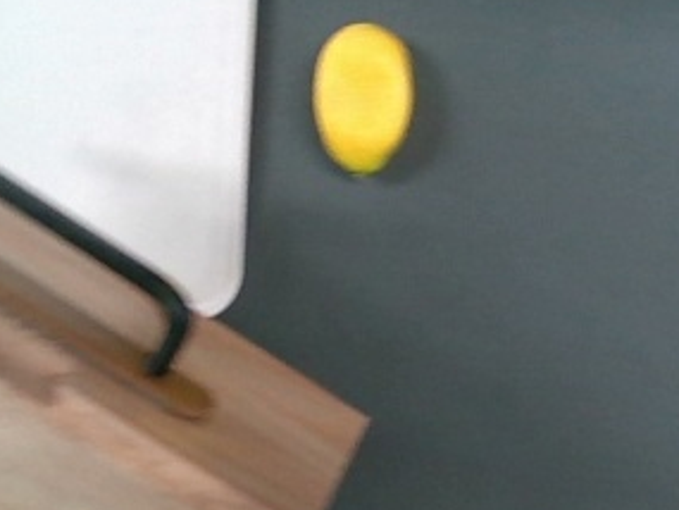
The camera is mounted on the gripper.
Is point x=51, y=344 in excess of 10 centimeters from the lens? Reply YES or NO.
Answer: YES.
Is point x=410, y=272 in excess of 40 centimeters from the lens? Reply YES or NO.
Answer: YES.
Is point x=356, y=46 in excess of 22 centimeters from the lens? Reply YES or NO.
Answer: YES.
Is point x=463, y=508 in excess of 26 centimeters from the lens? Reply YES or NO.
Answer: YES.
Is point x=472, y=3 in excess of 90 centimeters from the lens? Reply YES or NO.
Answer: NO.
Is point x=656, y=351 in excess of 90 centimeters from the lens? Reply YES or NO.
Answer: NO.
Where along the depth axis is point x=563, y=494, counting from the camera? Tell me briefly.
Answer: It's about 58.6 centimeters away.
